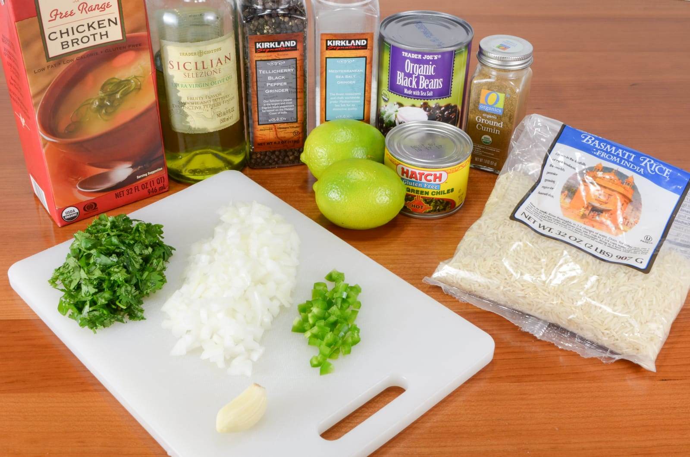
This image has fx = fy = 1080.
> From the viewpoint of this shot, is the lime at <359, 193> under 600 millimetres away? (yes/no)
No
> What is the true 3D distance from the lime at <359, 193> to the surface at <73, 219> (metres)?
~0.23 metres
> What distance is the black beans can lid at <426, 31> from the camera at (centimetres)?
~87 centimetres
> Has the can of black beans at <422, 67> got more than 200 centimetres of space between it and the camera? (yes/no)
No
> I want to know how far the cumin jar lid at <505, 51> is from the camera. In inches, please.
~33 inches
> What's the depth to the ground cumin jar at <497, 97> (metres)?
~0.86 metres
